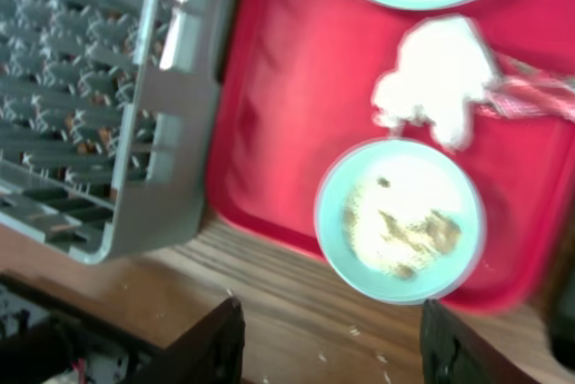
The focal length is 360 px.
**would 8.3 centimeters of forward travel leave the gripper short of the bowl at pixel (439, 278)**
Yes

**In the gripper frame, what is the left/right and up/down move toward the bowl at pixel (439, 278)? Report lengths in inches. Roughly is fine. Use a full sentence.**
In the gripper's own frame, pointing the fingers straight at the bowl at pixel (439, 278) calls for a shift of 3 inches right and 5 inches down.

